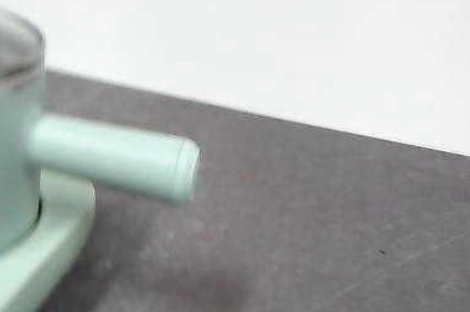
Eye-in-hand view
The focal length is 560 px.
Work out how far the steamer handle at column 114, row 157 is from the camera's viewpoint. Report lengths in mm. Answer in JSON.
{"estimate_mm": 259}

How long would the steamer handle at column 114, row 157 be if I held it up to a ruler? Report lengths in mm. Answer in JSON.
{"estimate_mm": 81}

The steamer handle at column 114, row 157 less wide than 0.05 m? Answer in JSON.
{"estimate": true}

